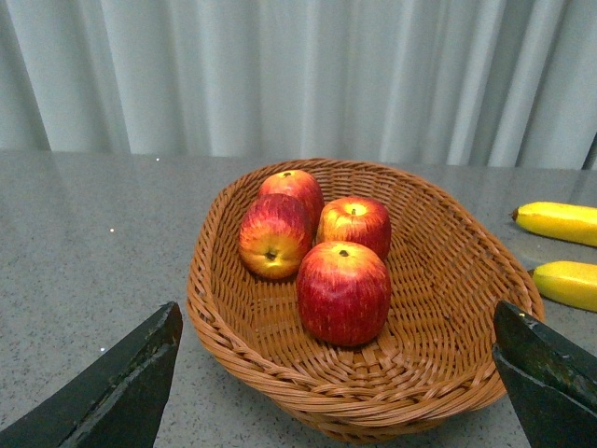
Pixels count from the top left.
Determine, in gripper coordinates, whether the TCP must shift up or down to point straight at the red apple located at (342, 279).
Down.
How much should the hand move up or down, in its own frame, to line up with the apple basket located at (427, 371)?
Down 13.6cm.
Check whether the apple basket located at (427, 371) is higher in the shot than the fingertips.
No.
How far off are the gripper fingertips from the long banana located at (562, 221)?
43.4cm.
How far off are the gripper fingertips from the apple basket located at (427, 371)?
18.0cm.
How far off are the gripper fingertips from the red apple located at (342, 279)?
14.6cm.
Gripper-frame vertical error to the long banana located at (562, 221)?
Down 13.3cm.
